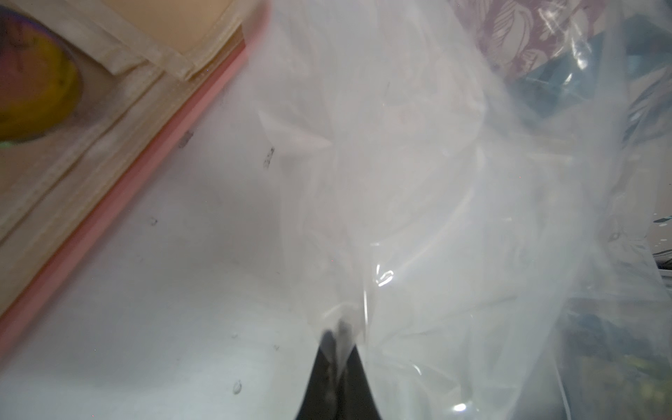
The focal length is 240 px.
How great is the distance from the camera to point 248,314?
119 millimetres

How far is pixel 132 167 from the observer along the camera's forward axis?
96mm

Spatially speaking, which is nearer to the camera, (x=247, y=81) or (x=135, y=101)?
(x=135, y=101)

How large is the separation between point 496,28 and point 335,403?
390 millimetres

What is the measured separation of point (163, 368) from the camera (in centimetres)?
9.9

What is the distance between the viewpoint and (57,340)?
0.084 meters

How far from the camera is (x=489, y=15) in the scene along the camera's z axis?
27.8 centimetres

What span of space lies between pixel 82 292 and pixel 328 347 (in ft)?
0.308

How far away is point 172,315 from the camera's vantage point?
10.2 centimetres

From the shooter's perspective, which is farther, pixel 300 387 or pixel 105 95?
pixel 300 387

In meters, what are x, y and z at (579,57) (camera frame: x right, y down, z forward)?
(0.302, -0.170, 0.289)

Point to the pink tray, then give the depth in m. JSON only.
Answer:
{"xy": [145, 174], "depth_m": 0.099}

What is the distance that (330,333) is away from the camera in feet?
0.293

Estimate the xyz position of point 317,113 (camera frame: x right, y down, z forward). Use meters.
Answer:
(-0.011, -0.055, 0.151)

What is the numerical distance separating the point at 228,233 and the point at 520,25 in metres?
0.382

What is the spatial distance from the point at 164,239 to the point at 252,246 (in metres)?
0.038

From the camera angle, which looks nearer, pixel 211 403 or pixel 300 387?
pixel 211 403

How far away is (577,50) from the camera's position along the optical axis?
11.19 inches
